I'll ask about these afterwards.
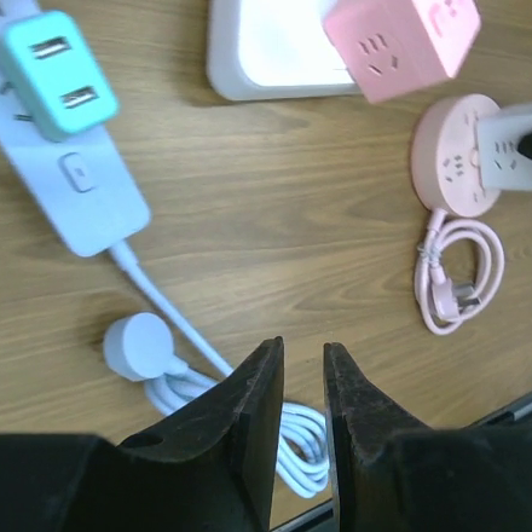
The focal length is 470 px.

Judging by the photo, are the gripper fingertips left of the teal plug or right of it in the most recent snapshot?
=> right
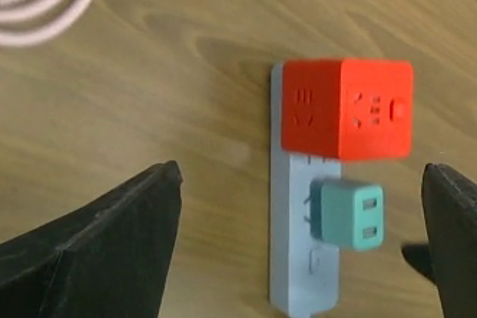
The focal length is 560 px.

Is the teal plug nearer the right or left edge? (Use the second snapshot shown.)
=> right
